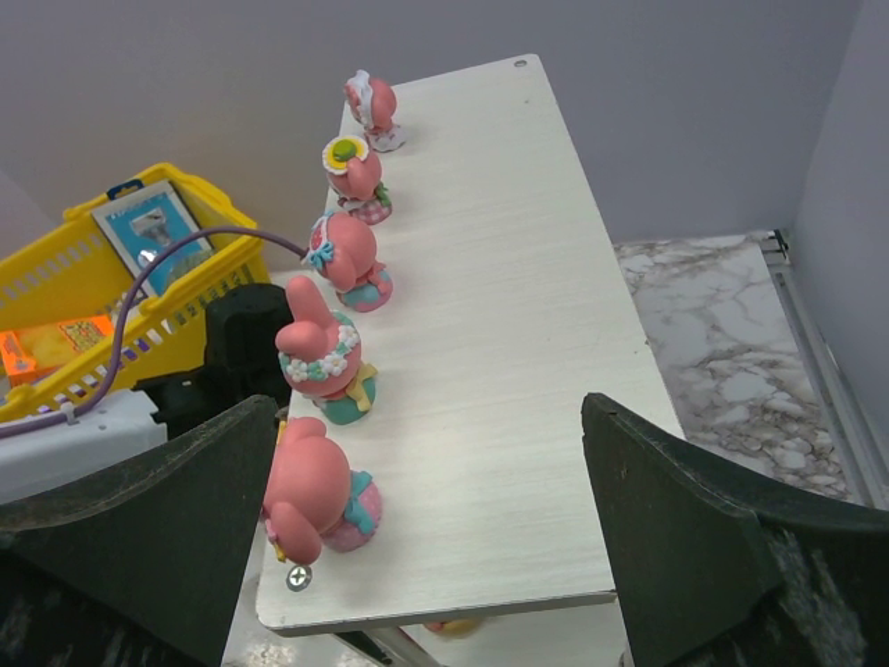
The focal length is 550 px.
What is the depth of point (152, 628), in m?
0.086
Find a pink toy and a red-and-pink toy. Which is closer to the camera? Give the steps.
Pink toy: at (320, 500), depth ~ 21.1 cm
Red-and-pink toy: at (371, 100), depth ~ 42.9 cm
Compare the depths: 21.1 < 42.9
Answer: pink toy
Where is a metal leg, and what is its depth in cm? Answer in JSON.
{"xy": [393, 639], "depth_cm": 34.3}
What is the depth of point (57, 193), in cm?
90.6
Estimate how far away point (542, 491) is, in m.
0.242
